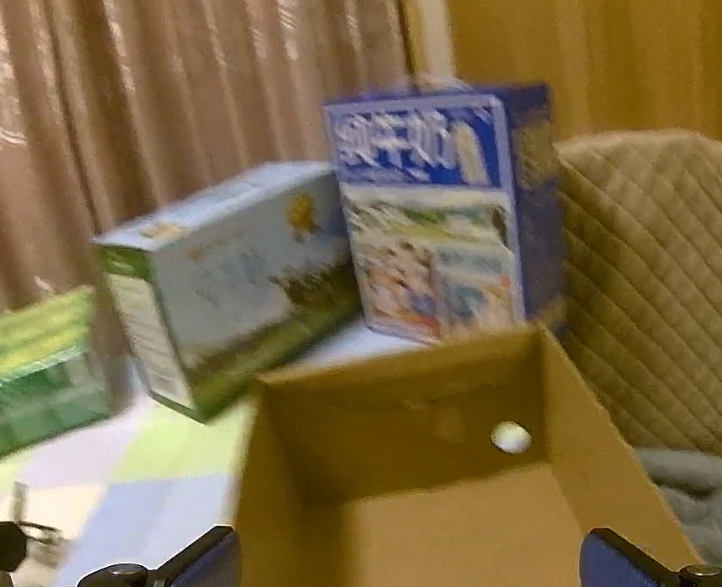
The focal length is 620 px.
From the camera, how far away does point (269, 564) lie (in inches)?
13.88

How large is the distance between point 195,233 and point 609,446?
44.2 centimetres

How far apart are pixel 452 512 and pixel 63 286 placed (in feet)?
5.176

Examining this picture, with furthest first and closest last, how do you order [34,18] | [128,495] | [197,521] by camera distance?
[34,18]
[128,495]
[197,521]

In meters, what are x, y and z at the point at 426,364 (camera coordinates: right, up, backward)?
(0.047, -0.050, -0.445)

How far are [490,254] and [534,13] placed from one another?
0.298 meters

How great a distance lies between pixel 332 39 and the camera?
145.5 cm

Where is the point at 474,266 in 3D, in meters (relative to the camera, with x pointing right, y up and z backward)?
(0.114, 0.028, -0.627)

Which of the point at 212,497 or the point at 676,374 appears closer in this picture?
the point at 212,497

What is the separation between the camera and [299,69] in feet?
4.702

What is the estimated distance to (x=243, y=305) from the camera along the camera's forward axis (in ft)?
2.197

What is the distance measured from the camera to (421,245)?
66.3 cm

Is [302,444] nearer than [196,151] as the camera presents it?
Yes

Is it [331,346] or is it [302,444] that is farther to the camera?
[331,346]

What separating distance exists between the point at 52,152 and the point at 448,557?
1.581m

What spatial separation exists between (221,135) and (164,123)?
157mm

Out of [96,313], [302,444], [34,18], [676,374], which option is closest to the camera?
[302,444]

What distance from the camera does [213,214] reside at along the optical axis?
0.640m

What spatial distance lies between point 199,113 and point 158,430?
1104mm

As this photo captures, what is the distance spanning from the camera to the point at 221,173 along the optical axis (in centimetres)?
158.8

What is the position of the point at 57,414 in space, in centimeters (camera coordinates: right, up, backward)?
(-36.0, -13.0, -67.1)

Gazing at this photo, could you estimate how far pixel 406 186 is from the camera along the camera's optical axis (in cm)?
64.1

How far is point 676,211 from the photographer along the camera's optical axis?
0.675 meters
